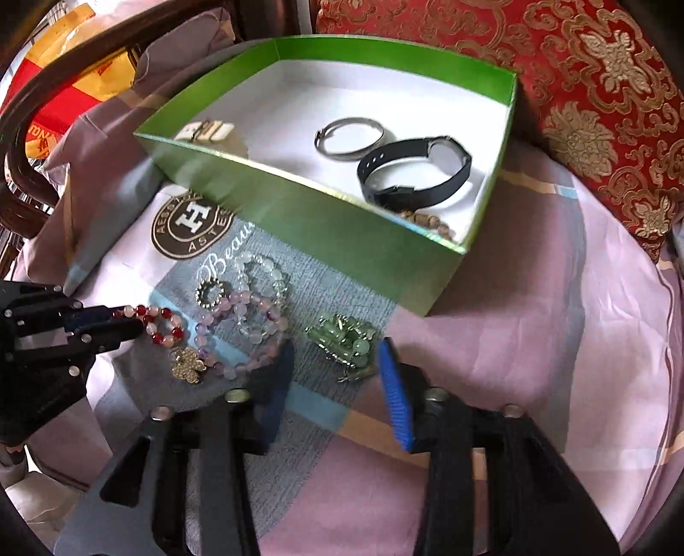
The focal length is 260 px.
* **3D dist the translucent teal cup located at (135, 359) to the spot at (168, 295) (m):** not in this picture
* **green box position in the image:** (342, 231)
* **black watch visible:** true
